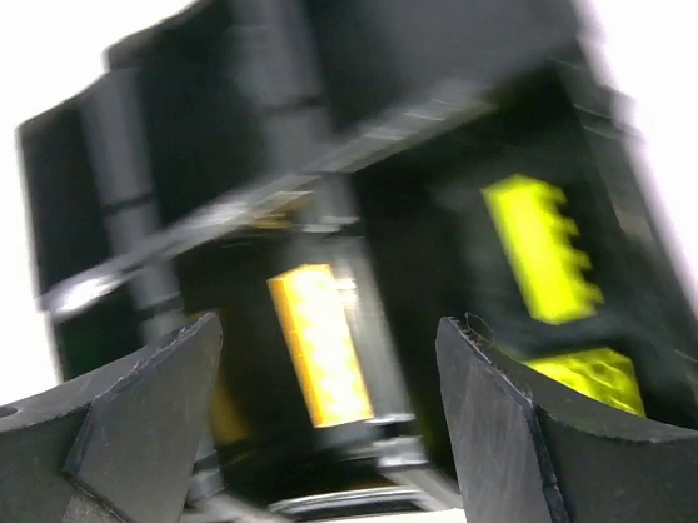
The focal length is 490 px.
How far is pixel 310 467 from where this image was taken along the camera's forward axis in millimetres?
302

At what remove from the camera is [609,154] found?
0.17m

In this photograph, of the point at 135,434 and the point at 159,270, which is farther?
the point at 159,270

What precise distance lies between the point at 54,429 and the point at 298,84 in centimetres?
19.0

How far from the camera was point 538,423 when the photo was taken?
0.07 meters

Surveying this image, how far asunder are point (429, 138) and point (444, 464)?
149 millimetres

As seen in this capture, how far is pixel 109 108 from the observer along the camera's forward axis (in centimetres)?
28.8

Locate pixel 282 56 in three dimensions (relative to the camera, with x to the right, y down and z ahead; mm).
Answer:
(-31, -95, 229)

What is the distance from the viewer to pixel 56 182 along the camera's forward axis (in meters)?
0.30

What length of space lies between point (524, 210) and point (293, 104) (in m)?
0.12

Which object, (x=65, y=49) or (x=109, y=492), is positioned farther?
(x=65, y=49)

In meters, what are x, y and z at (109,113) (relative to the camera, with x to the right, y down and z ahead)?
(-0.142, -0.088, 0.287)

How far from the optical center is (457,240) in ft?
0.88

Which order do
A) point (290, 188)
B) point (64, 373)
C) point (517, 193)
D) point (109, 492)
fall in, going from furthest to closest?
point (64, 373) → point (517, 193) → point (290, 188) → point (109, 492)

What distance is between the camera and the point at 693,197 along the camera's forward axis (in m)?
0.22

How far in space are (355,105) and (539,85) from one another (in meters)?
0.08

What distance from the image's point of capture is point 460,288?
26.5 centimetres

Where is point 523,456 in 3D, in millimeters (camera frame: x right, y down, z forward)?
(26, 29, 73)

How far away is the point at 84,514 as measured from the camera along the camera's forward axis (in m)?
0.07

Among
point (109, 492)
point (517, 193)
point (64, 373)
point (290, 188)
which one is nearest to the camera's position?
point (109, 492)

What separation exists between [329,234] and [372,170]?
0.140 feet

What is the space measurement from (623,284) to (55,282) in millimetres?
311

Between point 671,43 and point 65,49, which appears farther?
point 65,49
